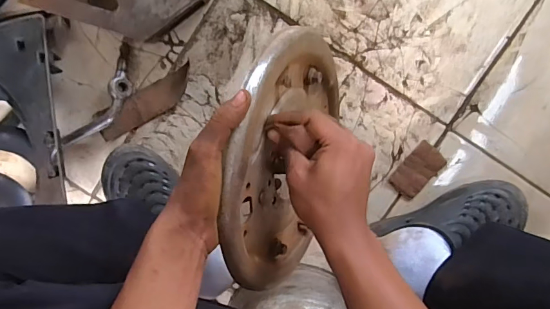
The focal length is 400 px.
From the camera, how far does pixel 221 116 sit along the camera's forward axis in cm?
33.3

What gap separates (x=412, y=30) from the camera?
0.601 m

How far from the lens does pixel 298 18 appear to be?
1.994ft

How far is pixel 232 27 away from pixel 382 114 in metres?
0.263

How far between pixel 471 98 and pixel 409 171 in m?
0.141

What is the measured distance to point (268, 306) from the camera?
1.791 feet

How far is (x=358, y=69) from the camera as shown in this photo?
2.015 ft

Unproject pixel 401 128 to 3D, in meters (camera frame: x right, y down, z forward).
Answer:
(0.193, -0.040, 0.618)

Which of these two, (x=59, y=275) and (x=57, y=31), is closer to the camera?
(x=59, y=275)

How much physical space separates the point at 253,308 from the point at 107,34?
1.502 ft

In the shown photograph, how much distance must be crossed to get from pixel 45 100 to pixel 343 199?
0.440 m

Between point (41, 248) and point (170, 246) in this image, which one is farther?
point (41, 248)

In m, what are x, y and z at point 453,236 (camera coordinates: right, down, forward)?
(0.238, 0.110, 0.540)

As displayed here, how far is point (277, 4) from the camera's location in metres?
0.605

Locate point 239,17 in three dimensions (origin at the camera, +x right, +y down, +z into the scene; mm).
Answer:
(-54, -206, 610)

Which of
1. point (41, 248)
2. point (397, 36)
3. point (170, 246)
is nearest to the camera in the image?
point (170, 246)

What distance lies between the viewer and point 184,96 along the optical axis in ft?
2.049

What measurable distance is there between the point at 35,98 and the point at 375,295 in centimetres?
51.4

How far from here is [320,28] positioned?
606 millimetres

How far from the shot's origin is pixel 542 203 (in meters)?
0.612

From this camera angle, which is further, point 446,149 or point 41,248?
point 446,149

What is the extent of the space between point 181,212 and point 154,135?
33.1 cm

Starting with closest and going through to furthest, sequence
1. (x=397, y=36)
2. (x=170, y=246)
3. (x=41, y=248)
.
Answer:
(x=170, y=246) → (x=41, y=248) → (x=397, y=36)
